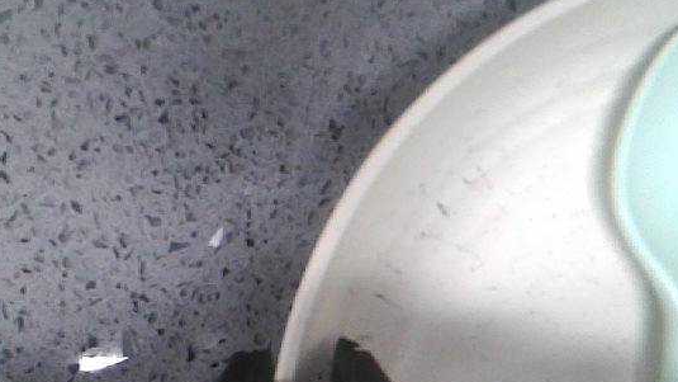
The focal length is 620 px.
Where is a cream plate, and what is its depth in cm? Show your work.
Location: (469, 259)
Edge pixels: (313, 254), (651, 301)
Apparent size = sqrt((651 - 313)^2 + (301 - 254)^2) = 341 px
Actual size ≈ 7.3 cm
Depth = focal length * actual size / apparent size = 620 * 7.3 / 341 = 13.3 cm
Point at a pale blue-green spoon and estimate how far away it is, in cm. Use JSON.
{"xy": [658, 189], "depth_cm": 12.9}
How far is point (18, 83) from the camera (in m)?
0.129
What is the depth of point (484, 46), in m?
0.120
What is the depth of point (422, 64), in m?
0.131
